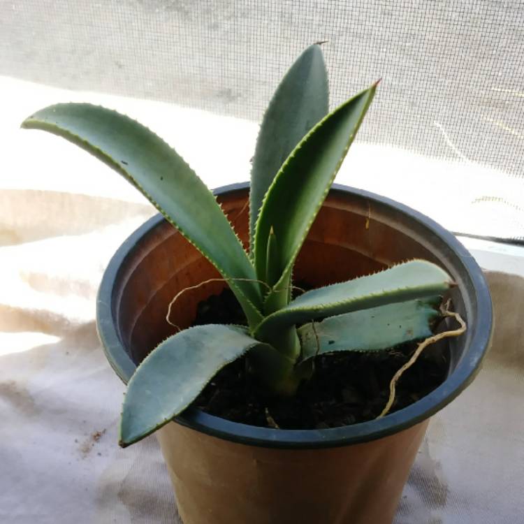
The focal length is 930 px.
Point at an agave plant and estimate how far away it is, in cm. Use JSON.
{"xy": [270, 254], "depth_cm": 35.8}
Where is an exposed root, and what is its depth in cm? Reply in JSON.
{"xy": [420, 351], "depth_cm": 37.5}
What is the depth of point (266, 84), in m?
0.547
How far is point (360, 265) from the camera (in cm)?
45.3
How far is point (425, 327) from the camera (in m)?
0.371
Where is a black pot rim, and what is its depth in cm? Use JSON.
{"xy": [325, 434], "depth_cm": 33.7}
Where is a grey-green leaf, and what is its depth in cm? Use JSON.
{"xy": [158, 185], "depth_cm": 35.4}
